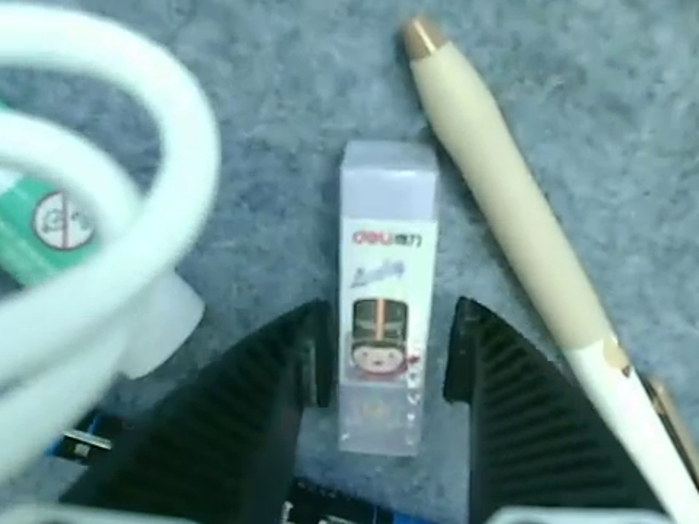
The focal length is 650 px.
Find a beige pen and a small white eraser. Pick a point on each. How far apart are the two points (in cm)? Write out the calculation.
Beige pen: at (507, 200), depth ≈ 11.2 cm
Small white eraser: at (389, 271), depth ≈ 10.9 cm
Difference in the image plane ≈ 2.3 cm
Depth difference = 11.2 − 10.9 = 0.3 cm
Total distance = √(difference in the image plane² + depth difference²) = √(2.3² + 0.3²) = 2.3 cm
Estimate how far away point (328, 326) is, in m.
0.126
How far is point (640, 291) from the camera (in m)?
0.128
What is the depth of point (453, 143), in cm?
10.9
